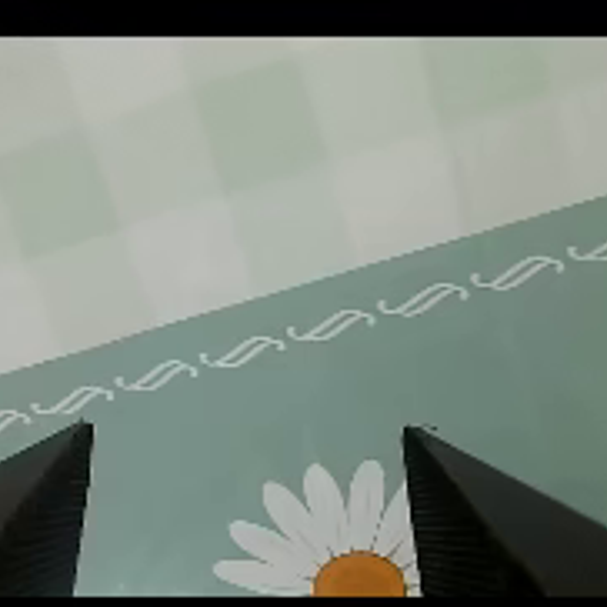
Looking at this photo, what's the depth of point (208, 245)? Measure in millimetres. Its depth is about 293mm.
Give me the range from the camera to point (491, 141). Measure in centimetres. About 28.5cm from the camera.
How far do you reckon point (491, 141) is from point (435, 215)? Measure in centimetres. About 3.1cm apart.
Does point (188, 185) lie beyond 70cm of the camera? Nope.
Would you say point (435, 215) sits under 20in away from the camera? Yep.
